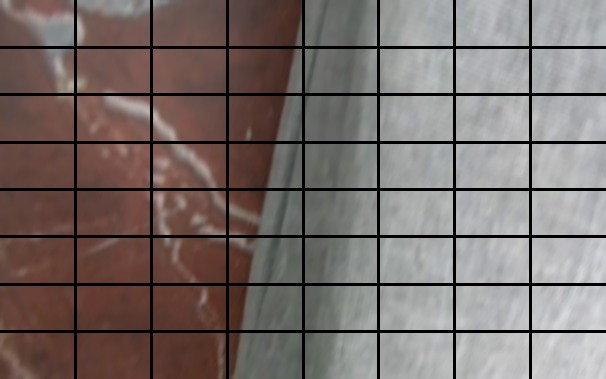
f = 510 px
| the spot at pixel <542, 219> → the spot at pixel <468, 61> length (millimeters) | 25 |
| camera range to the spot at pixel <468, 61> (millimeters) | 83 |
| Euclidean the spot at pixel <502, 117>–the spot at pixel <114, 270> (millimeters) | 65 |
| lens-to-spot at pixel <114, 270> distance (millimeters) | 86 |
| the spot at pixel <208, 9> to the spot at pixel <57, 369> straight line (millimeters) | 62 |
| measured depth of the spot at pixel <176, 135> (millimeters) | 91 |
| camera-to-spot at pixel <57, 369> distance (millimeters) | 81 |
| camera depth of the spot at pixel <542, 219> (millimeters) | 77 |
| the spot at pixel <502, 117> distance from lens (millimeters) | 79 |
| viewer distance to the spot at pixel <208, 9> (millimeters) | 94 |
